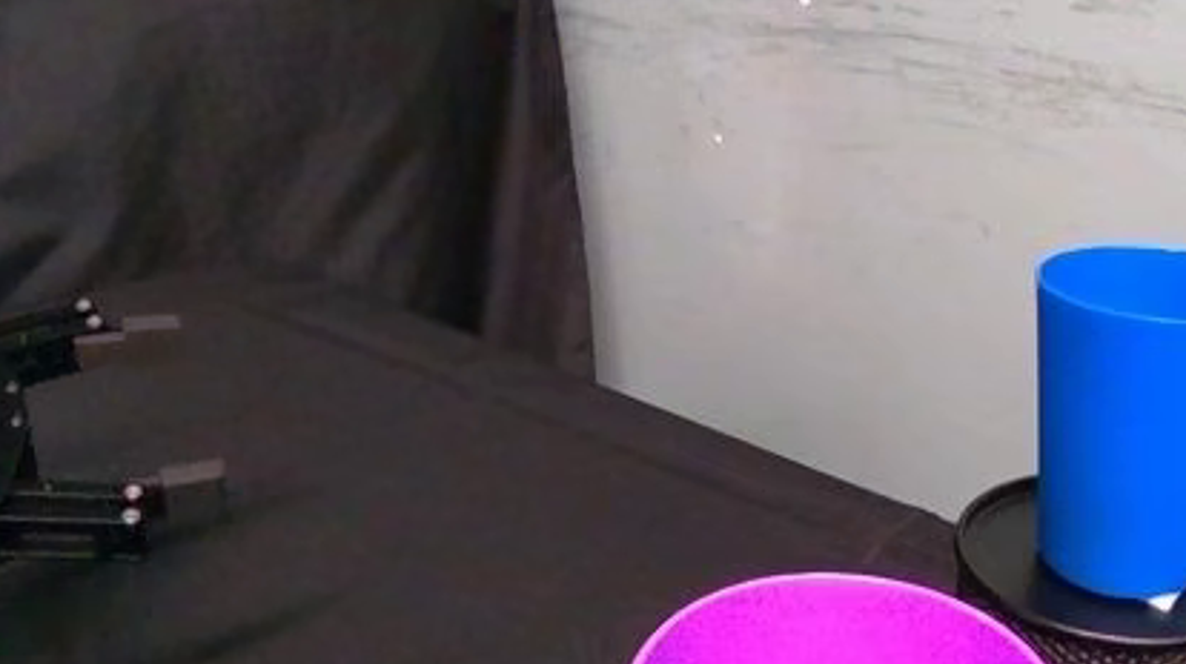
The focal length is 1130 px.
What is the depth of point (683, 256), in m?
0.980
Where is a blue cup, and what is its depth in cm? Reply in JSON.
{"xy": [1158, 339], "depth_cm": 26.2}
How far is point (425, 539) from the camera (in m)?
0.501
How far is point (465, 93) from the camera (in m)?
0.922
